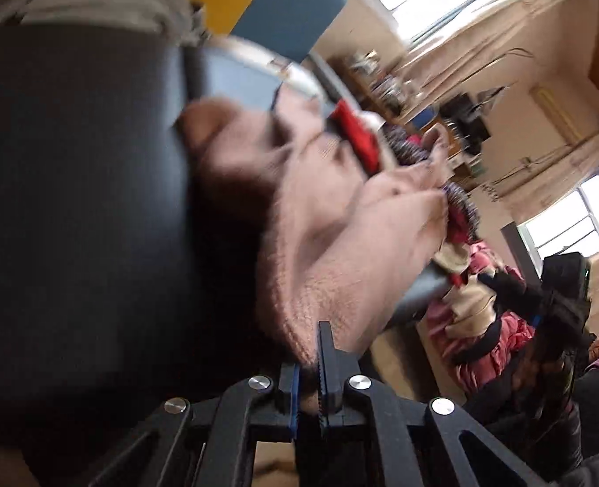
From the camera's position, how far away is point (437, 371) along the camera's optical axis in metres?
1.12

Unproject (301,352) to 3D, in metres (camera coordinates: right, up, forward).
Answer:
(0.001, -0.044, 0.104)

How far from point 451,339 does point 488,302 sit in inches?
9.76

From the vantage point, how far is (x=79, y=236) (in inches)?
5.87

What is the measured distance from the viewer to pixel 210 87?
0.35 meters

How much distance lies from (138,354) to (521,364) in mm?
386

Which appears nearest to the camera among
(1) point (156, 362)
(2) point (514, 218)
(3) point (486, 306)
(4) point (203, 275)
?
(1) point (156, 362)

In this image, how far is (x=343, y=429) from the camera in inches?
2.65

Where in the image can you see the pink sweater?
[339, 230]

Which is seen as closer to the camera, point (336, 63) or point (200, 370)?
point (200, 370)

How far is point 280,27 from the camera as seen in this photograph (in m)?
0.82

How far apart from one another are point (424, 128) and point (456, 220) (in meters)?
1.79

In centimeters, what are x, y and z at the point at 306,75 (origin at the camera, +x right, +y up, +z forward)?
(2.1, 64.4, 89.7)

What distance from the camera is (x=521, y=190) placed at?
2.19 metres

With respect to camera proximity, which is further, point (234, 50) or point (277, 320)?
point (234, 50)

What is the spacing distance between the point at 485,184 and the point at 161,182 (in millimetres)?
3141

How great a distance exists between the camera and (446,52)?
4.020ft

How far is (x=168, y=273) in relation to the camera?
0.18 m
